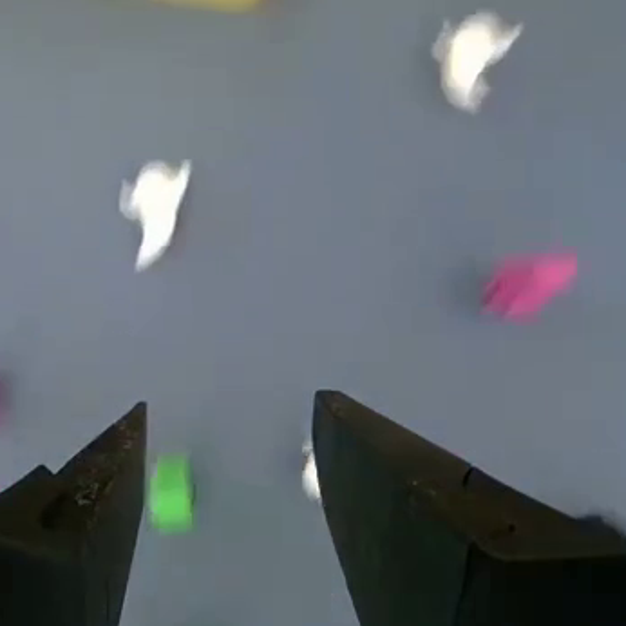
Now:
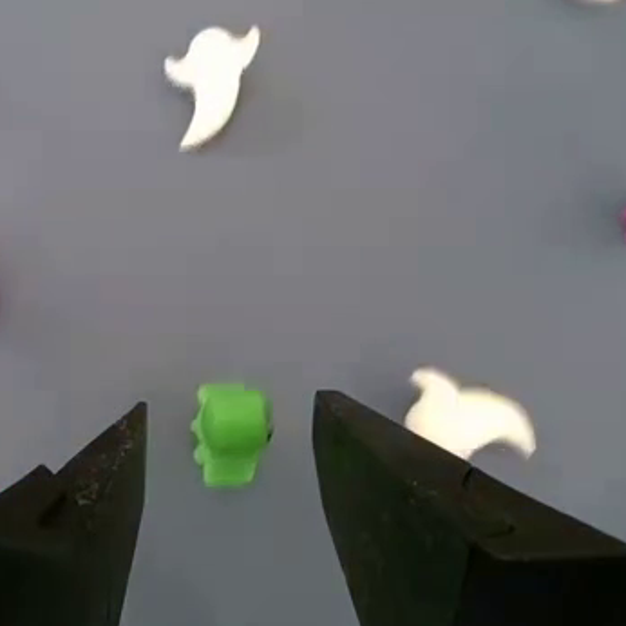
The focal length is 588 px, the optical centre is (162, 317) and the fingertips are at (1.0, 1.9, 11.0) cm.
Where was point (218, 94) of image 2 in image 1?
[159, 223]
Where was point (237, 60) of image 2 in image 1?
[172, 196]
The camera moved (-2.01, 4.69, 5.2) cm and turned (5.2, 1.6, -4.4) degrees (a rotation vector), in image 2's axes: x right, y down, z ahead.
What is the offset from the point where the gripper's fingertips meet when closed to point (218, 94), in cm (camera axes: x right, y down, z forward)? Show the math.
Match in image 1: (159, 223)
Lens distortion: small
Corrected for the turn = (159, 223) rotated by (-5.2, -1.6, 4.4) degrees = (148, 276)
Parallax in y = 276 - 94 = 182 px
Pixels from centre = 276 - 317 = -41 px
Depth = (focal length * move down - pixels from centre * move ahead) / parallax = (588 * 4.69 - (-41) * 5.2) / 182 = (2757.72 - (-213.2)) / 182 = 2970.92 / 182 = 16.3 cm
Right of the camera = (x - centre x) * depth / focal length = (218 - 162) * 16.3 / 588 = 1.6 cm
Down from the camera = (y - centre y) * depth / focal length = (94 - 317) * 16.3 / 588 = -6.2 cm
From the fingertips = (right, down, depth) - fingertips = (1.6, -6.2, 16.3) - (1.0, 1.9, 11.0) = (0.6, -8.1, 5.3) cm
If I closed now, would that point be between the fingertips? no
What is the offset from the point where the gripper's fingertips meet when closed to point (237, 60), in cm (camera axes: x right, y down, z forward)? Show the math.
Match in image 1: (172, 196)
Lens distortion: small
Corrected for the turn = (172, 196) rotated by (-5.2, -1.6, 4.4) degrees = (163, 251)
Parallax in y = 251 - 60 = 191 px
Pixels from centre = 251 - 317 = -66 px
Depth = (focal length * move down - pixels from centre * move ahead) / parallax = (588 * 4.69 - (-66) * 5.2) / 191 = (2757.72 - (-343.2)) / 191 = 3100.92 / 191 = 16.2 cm
Right of the camera = (x - centre x) * depth / focal length = (237 - 162) * 16.2 / 588 = 2.1 cm
Down from the camera = (y - centre y) * depth / focal length = (60 - 317) * 16.2 / 588 = -7.1 cm
From the fingertips = (right, down, depth) - fingertips = (2.1, -7.1, 16.2) - (1.0, 1.9, 11.0) = (1.1, -9.0, 5.2) cm
If I closed now, would that point be between the fingertips? no
